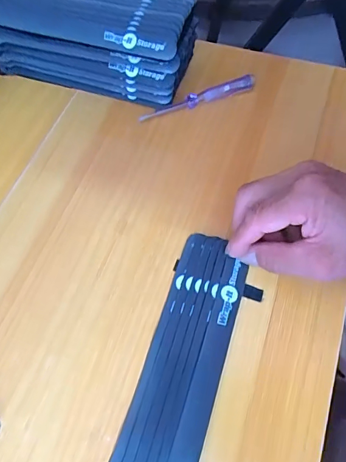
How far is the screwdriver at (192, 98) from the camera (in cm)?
38.4
